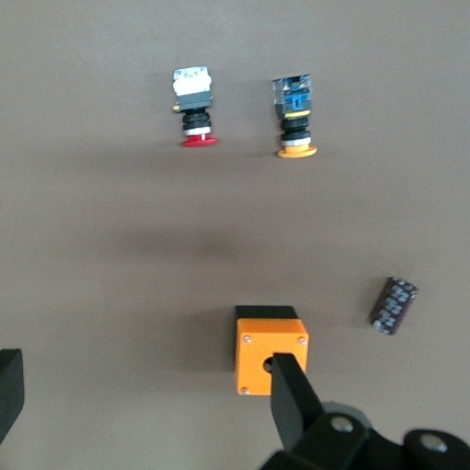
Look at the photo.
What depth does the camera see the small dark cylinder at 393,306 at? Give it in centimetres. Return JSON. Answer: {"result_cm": 48.1}
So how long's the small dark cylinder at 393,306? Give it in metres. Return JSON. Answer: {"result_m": 0.065}
